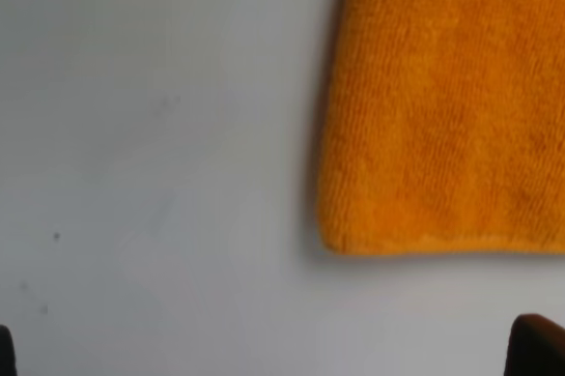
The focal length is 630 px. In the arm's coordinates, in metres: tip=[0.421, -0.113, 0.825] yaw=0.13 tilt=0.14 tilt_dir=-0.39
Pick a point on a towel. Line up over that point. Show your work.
Towel: pixel (450, 151)
Spot straight below the gripper: (215, 143)
Offset right in the image ≈ 0.074 m
Offset up in the image ≈ -0.003 m
Image right, in the arm's axes = (cos(yaw), sin(yaw)) = (cos(0.13), sin(0.13)) = (0.992, 0.130)
Image up, in the arm's axes = (-sin(yaw), cos(yaw)) = (-0.130, 0.992)
Move = offset right * image right + offset up * image up = 0.074 * (0.992, 0.130) + (-0.003) * (-0.130, 0.992) = (0.074, 0.007) m
Goal = tip + move = (0.421, -0.113) + (0.074, 0.007) = (0.495, -0.106) m
Distance to move = sqrt(0.074^2 + 0.007^2) = 0.074 m
Already lined up (within 0.02 m)? 0.074 >= 0.02, so no
